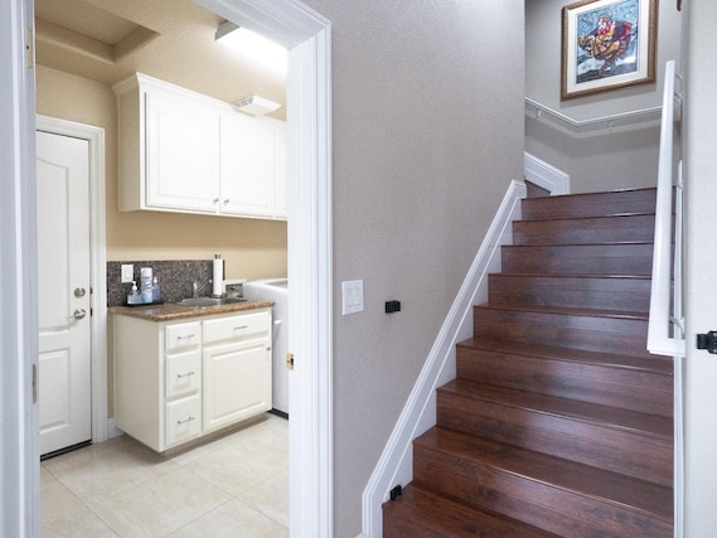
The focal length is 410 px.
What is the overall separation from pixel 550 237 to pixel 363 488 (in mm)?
2049

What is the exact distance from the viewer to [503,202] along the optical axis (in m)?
2.88

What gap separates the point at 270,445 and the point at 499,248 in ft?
6.73

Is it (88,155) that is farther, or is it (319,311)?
(88,155)

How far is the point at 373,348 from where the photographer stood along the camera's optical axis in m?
1.69

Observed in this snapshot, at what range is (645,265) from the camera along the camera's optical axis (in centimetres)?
238

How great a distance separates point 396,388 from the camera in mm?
1834

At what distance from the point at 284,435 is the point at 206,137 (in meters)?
2.24

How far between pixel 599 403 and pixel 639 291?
687 mm

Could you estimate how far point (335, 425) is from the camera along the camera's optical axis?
150 cm

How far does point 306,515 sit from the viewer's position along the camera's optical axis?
1.43m

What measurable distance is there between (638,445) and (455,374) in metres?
0.86

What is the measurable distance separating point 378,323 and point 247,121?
2.32m

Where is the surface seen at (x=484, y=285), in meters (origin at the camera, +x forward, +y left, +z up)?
(2.63, -0.79, -0.10)

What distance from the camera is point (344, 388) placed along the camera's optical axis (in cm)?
154

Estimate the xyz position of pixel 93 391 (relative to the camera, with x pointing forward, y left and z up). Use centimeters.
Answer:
(275, 182, -84)

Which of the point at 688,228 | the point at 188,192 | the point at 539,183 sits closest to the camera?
the point at 688,228

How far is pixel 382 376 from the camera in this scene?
1.74 m

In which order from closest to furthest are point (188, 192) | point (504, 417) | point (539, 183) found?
point (504, 417)
point (188, 192)
point (539, 183)

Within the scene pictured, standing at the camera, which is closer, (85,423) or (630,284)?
(630,284)

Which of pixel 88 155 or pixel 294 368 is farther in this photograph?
pixel 88 155

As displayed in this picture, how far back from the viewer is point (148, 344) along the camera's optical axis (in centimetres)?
253

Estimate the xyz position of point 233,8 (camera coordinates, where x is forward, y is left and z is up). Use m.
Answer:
(1.14, 0.35, 0.73)
